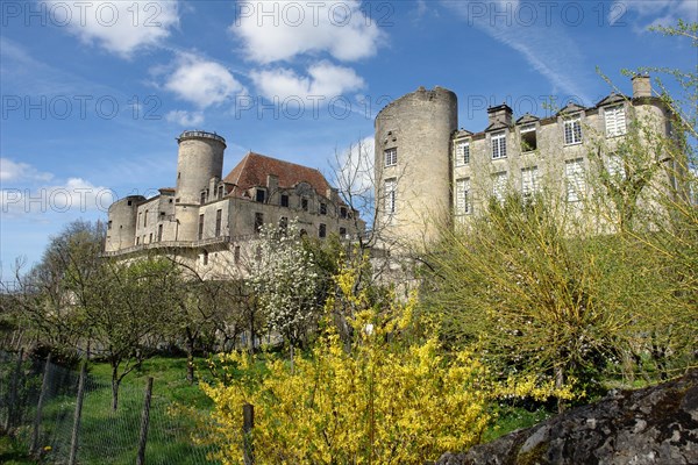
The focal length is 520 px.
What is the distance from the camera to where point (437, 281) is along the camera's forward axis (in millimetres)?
13586

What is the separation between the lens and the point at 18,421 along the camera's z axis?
11375 millimetres

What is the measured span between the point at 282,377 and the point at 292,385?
0.25 meters

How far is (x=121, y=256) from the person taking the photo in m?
56.0

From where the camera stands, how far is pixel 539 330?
9391 mm

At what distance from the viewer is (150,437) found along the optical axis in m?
8.16

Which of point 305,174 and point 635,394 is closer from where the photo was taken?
point 635,394

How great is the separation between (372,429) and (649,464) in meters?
2.54

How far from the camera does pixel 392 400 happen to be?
4855 mm

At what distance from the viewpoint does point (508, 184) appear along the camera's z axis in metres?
10.0

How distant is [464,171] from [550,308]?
20.8 meters

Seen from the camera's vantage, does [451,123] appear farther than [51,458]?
Yes

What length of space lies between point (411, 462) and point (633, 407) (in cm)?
248

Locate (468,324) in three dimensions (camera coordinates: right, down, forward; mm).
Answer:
(2286, 1773, 10047)

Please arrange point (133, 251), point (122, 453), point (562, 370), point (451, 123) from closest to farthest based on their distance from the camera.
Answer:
1. point (122, 453)
2. point (562, 370)
3. point (451, 123)
4. point (133, 251)

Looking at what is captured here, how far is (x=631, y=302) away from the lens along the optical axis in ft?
23.1

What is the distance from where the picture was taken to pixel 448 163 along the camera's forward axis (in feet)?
87.0

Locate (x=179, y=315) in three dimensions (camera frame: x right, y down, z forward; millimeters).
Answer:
(-5723, 2812, 17719)

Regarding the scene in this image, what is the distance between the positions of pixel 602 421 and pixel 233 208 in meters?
47.7

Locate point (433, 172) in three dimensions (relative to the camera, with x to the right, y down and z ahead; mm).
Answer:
(4159, -2955, 25844)

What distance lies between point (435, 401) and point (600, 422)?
7.00 ft

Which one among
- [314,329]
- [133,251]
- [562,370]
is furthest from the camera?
[133,251]

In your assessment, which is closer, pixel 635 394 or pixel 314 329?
pixel 635 394
